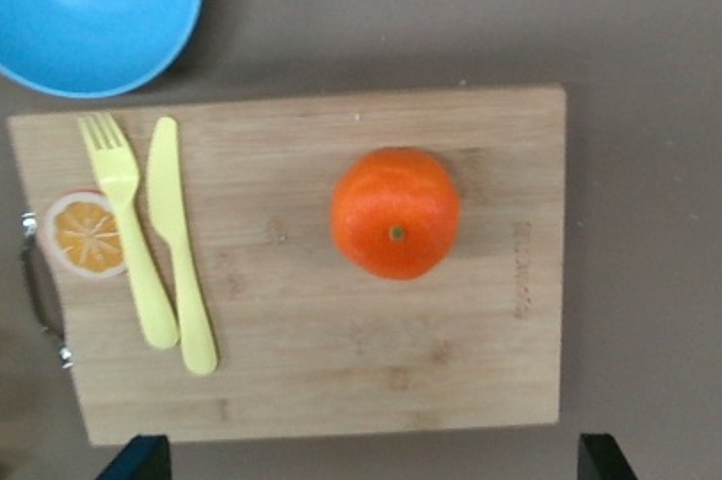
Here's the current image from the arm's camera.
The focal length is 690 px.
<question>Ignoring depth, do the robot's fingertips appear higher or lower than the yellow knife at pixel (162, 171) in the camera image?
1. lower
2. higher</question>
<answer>1</answer>
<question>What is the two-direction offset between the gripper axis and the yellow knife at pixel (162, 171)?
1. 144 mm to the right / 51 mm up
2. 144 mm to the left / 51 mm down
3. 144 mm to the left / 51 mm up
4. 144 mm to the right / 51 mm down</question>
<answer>3</answer>
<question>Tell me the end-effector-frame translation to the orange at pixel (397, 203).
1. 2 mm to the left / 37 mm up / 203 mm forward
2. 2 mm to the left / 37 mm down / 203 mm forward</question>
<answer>1</answer>
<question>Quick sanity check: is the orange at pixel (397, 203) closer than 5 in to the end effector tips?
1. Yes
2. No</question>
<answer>2</answer>
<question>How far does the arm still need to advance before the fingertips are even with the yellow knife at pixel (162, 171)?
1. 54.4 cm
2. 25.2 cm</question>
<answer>2</answer>
